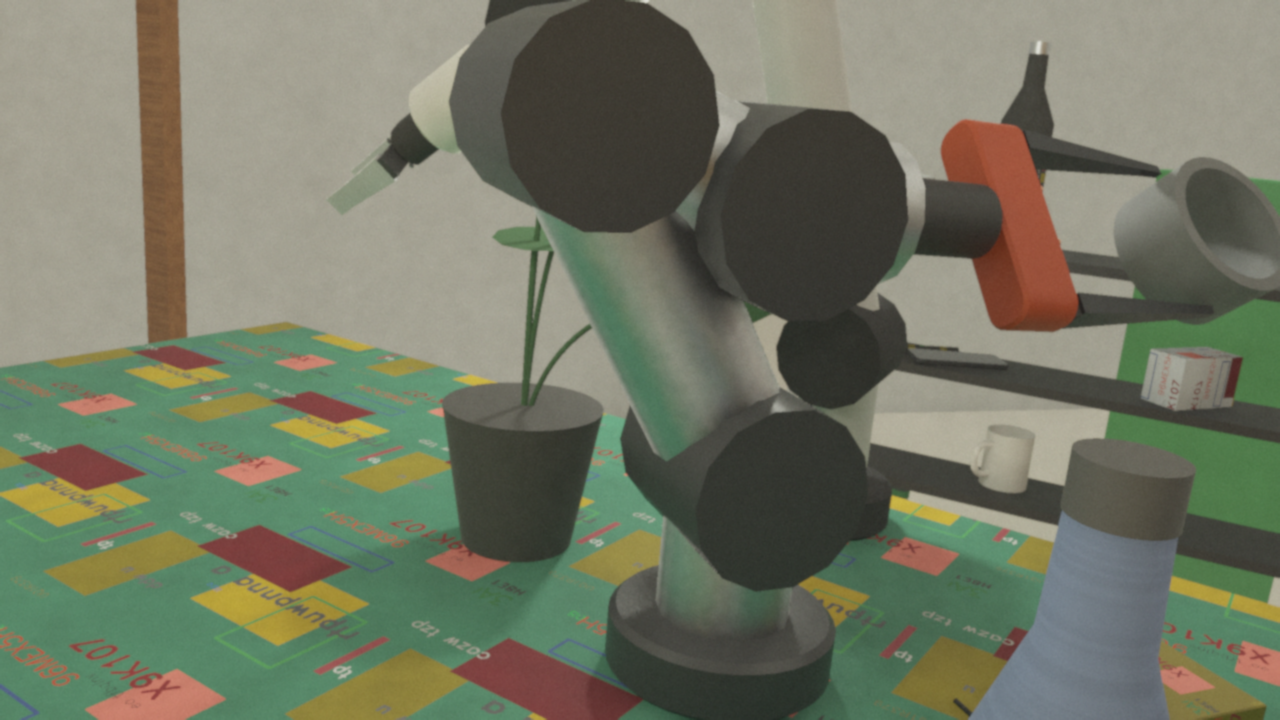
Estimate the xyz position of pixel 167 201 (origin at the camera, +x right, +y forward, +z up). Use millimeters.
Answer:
(-886, 1988, 297)

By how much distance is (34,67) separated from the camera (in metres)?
2.94

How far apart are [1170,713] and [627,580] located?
0.961ft

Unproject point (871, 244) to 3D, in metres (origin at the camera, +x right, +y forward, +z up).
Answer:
(0.108, 0.495, 0.054)

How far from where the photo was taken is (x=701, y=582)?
55.7 centimetres

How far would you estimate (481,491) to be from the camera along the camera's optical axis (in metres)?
0.69

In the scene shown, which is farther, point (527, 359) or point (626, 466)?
point (527, 359)

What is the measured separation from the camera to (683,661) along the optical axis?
0.54 meters

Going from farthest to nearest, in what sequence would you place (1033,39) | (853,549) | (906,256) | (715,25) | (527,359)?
(1033,39)
(715,25)
(853,549)
(527,359)
(906,256)

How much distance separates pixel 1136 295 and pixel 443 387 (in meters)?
1.79

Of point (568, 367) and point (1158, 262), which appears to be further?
point (568, 367)

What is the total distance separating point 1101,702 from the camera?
0.903 feet

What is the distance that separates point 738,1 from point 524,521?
3.11m

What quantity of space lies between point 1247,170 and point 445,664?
464.7 centimetres

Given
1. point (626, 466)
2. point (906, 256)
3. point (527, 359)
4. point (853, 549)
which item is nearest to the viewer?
point (906, 256)

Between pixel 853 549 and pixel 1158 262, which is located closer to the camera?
pixel 1158 262

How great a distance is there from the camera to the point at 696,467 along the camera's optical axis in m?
0.52

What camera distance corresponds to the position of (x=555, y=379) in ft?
11.97

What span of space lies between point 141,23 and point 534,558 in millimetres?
1662

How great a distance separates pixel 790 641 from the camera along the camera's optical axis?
1.855ft

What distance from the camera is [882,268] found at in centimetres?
50.0

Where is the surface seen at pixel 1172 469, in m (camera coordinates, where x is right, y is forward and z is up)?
(0.136, 0.270, -0.028)

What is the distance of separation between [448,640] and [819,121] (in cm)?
35.4
